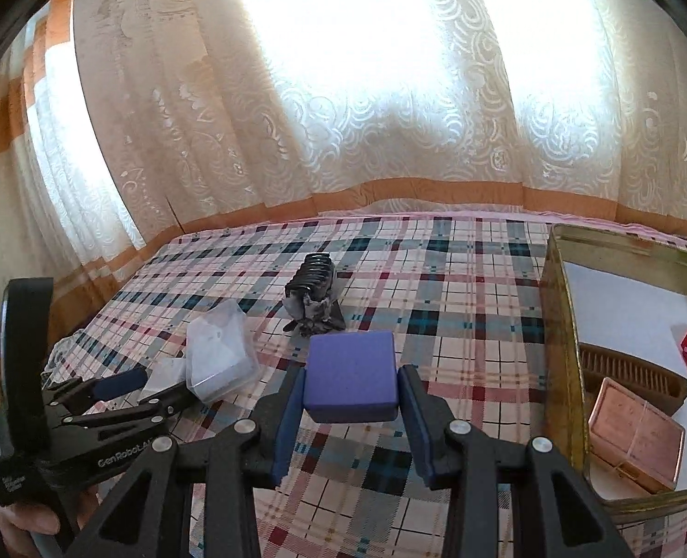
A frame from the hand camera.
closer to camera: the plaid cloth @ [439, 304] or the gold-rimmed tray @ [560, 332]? Comparing how far the plaid cloth @ [439, 304] and the gold-rimmed tray @ [560, 332] are from the camera, the nearer is the gold-rimmed tray.
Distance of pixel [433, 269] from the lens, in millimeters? The picture puts pixel [433, 269] at a depth of 243 mm.
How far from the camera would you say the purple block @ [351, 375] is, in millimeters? The camera sees the purple block @ [351, 375] at a depth of 111 mm.
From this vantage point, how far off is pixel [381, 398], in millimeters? The z-distance from the camera to pixel [381, 398] is 100 mm.
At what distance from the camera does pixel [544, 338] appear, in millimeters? Pixel [544, 338] lies at roughly 155 mm from the camera.
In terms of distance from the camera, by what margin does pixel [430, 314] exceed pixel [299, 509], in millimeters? The depth of pixel [430, 314] exceeds that of pixel [299, 509] by 94 mm.
